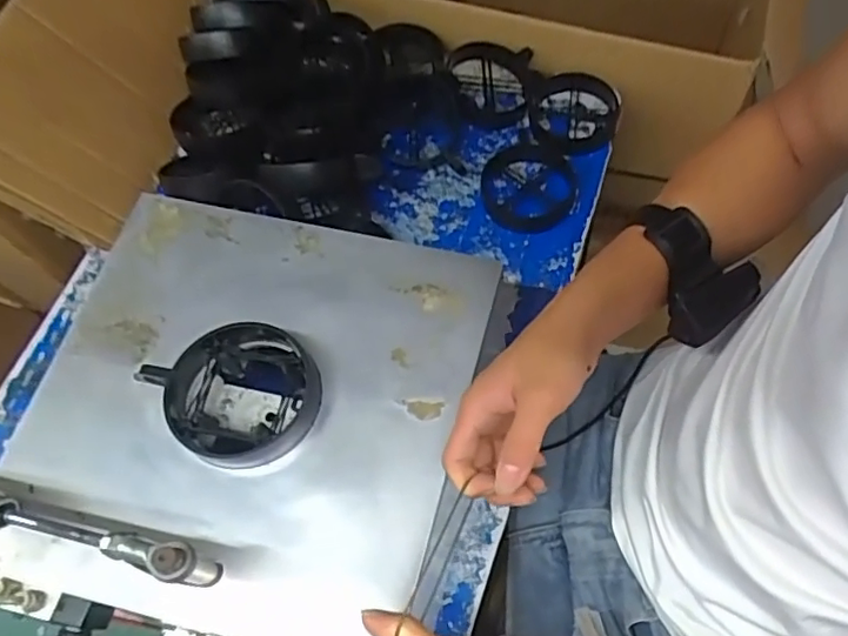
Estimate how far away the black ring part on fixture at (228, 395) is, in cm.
45.1
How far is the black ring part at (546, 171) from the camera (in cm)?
70.9
